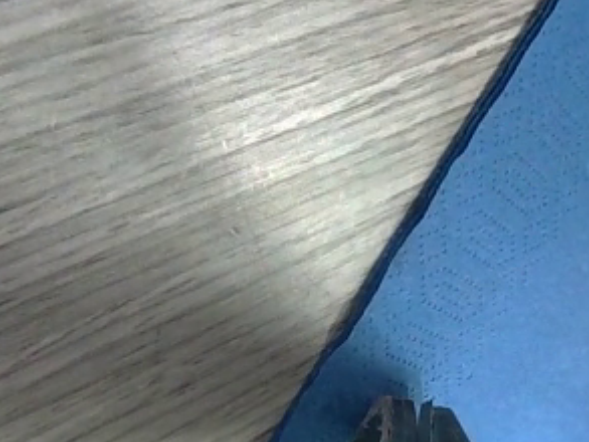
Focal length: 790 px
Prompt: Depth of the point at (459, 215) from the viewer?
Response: 13.6 cm

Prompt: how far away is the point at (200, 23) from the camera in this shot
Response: 10.3 cm

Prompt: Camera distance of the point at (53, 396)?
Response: 11.2 cm

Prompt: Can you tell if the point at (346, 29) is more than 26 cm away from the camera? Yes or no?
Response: No

